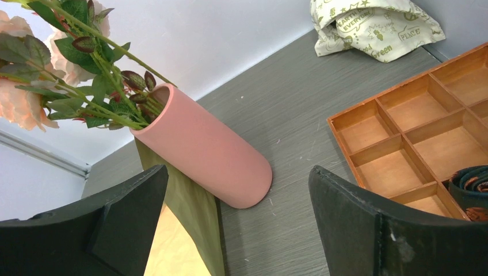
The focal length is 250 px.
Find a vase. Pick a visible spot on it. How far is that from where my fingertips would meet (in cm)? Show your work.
Where the fingertips would meet: at (235, 171), depth: about 14.9 cm
Vase: at (187, 136), depth: about 34.4 cm
Ahead = object depth - fingertip depth = 34.4 - 14.9 = 19.5 cm
Right of the fingertips: about -7.1 cm
Down from the fingertips: about -2.5 cm
Distance = sqrt(ahead^2 + right^2 + down^2) = sqrt(19.5^2 + (-7.1)^2 + (-2.5)^2) = 20.9 cm
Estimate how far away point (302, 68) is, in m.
0.630
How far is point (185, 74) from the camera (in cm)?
77.4
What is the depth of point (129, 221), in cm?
10.0
